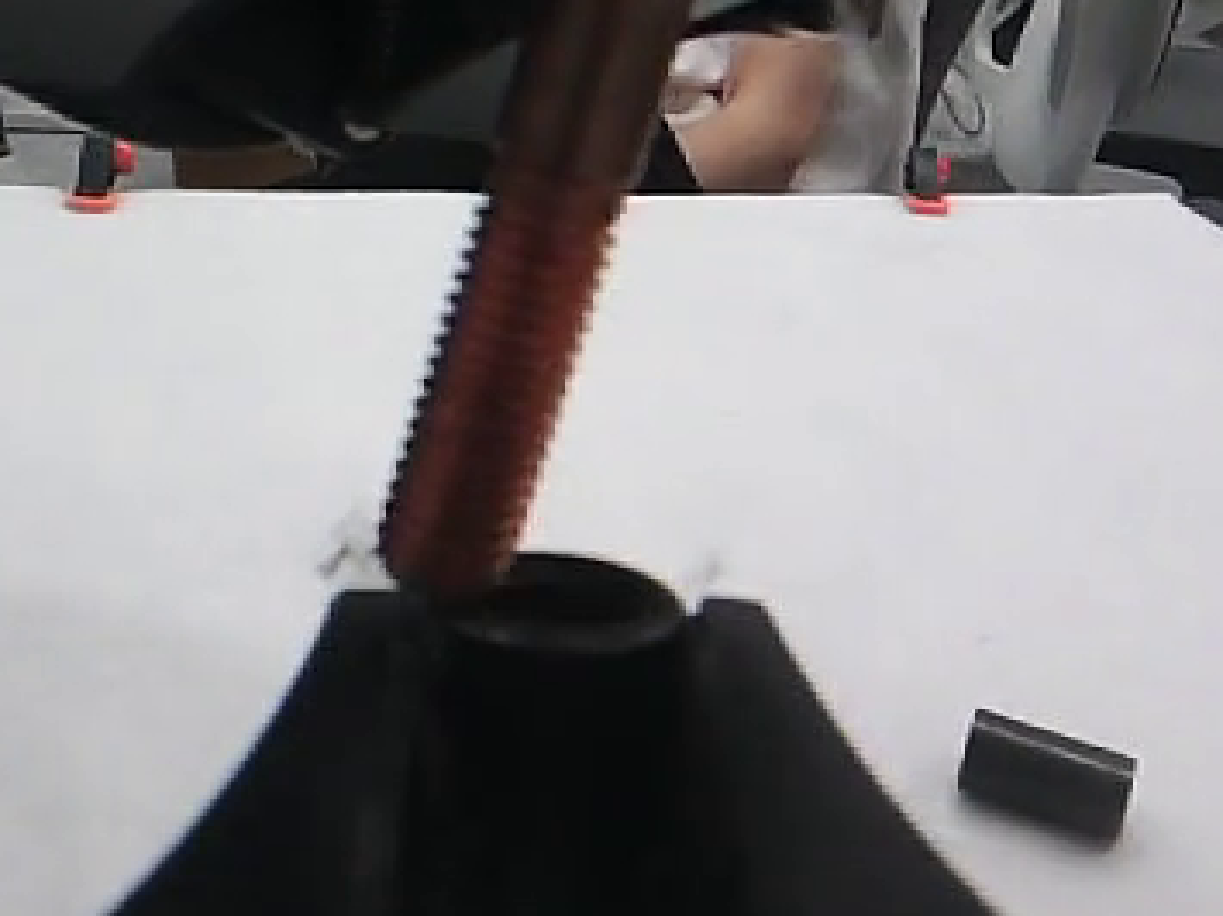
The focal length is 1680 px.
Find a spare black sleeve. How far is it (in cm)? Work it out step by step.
Pixel: (1042, 773)
Edge pixels: (1031, 824), (1060, 736)
Size in the image = √((1060 − 1031)² + (824 − 736)²) = 93 px
Physical size ≈ 2.0 cm
Depth = focal length × physical size ÷ size in the image = 1680 × 2.0 ÷ 93 = 36.1 cm
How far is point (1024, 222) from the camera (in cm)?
70.5
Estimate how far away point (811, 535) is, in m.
0.451
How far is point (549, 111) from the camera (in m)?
0.106
